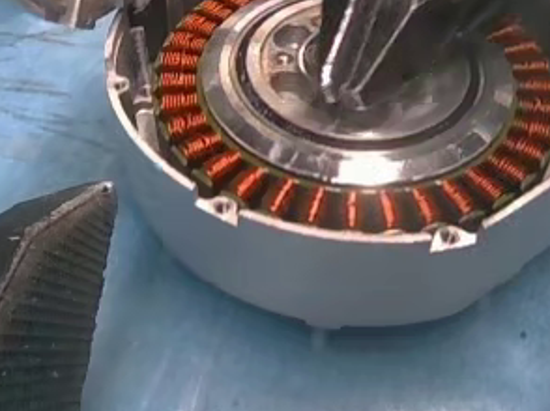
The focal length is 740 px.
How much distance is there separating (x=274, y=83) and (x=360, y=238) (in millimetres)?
41

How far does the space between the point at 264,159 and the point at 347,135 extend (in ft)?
0.048

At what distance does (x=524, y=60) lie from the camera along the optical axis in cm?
13.6

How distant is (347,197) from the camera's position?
11.6cm

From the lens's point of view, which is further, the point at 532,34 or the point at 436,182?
the point at 532,34

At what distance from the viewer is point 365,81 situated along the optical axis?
0.385 feet

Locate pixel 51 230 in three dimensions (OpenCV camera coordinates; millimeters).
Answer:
(-25, 3, 83)

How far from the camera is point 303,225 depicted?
103 mm

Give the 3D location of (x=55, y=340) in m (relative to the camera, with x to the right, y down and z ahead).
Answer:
(-0.024, 0.015, 0.084)

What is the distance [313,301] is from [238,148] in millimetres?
28

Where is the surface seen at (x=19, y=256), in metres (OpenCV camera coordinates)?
(-0.026, 0.005, 0.076)

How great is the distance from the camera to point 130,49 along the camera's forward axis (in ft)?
0.449

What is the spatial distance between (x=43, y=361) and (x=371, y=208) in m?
0.055

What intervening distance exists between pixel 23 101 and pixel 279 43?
6.5 cm

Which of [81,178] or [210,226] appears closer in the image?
[210,226]

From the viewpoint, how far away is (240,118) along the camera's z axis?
12.6cm

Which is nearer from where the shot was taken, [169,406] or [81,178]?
[169,406]

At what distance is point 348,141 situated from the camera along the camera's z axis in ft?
0.402

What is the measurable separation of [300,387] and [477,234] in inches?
1.57

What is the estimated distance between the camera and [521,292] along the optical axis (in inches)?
5.39

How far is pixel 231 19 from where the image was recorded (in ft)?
0.472
